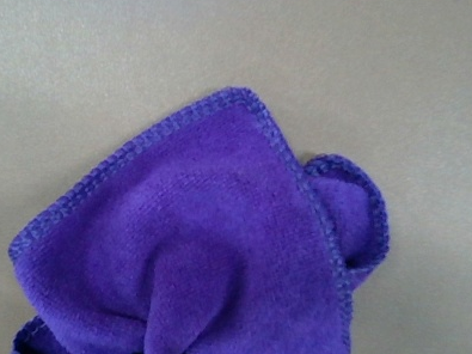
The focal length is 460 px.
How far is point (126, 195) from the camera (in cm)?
15.9
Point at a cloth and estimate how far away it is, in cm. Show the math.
Pixel: (216, 250)
Endpoints: (9, 253), (375, 265)
Size in pixels = √((375 − 9)² + (265 − 253)²) = 366 px
True size ≈ 12.6 cm
Distance = focal length × true size ÷ size in pixels = 460 × 12.6 ÷ 366 = 15.8 cm
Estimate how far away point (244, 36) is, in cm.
16.4
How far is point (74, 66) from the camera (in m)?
0.167
